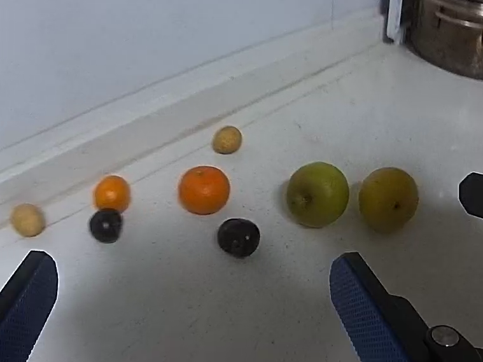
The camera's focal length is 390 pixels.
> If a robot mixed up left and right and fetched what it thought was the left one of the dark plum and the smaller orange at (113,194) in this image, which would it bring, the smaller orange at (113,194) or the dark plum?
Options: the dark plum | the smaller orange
the dark plum
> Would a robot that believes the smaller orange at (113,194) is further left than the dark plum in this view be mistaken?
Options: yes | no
no
